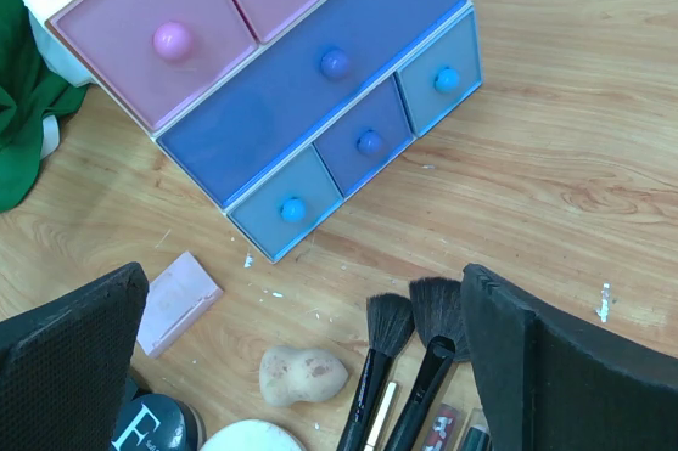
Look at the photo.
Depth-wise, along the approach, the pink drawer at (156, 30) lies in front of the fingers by 14.4 cm.
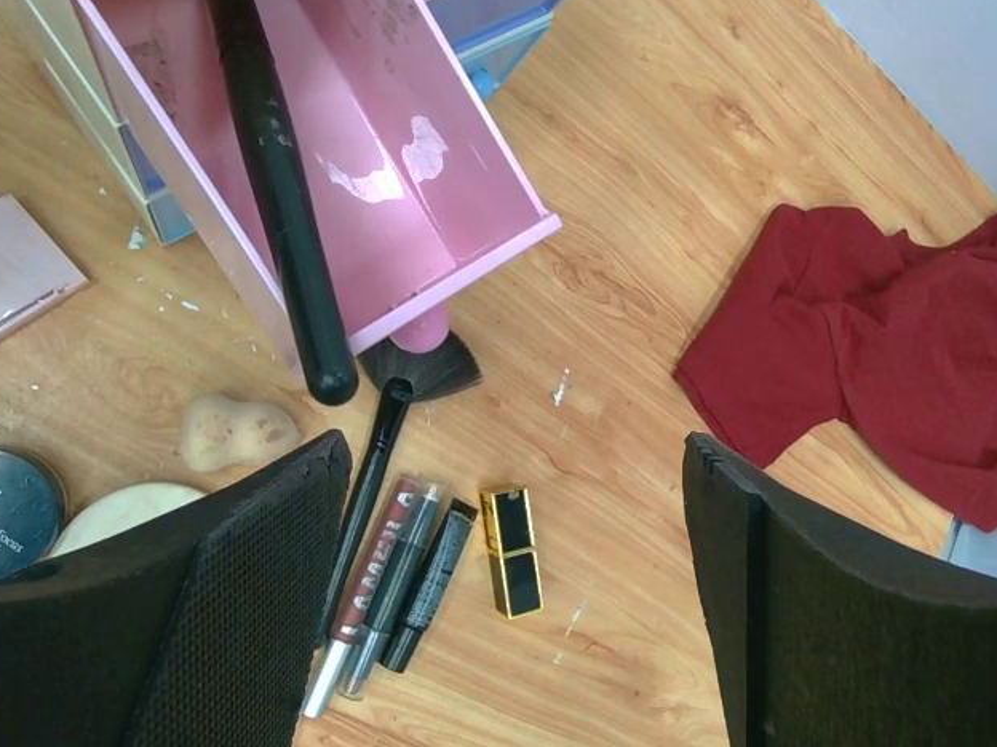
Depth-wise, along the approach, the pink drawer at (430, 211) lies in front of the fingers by 10.8 cm.
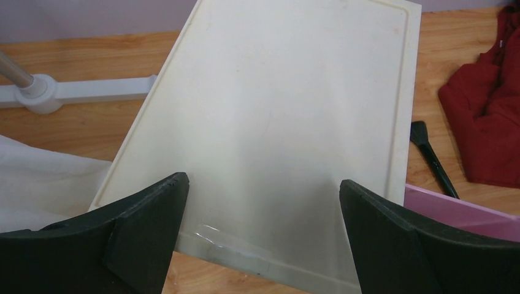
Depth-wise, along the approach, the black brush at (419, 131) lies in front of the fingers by 22.4 cm.
